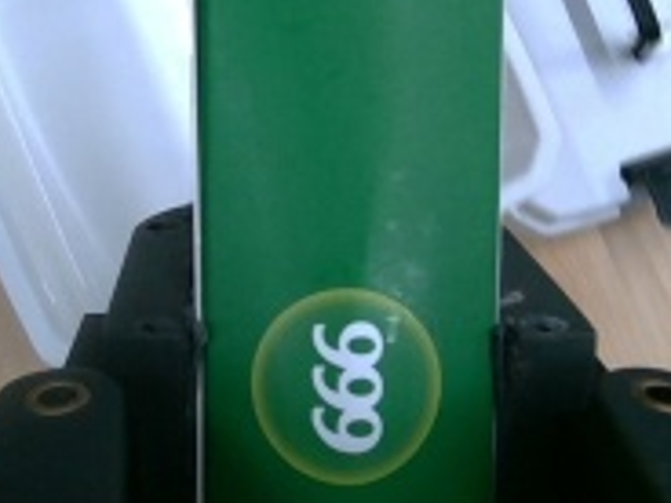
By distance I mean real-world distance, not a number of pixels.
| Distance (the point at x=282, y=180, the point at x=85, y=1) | 32.1 cm. |
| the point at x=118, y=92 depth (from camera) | 35.5 cm. |
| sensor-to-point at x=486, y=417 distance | 8.0 cm. |
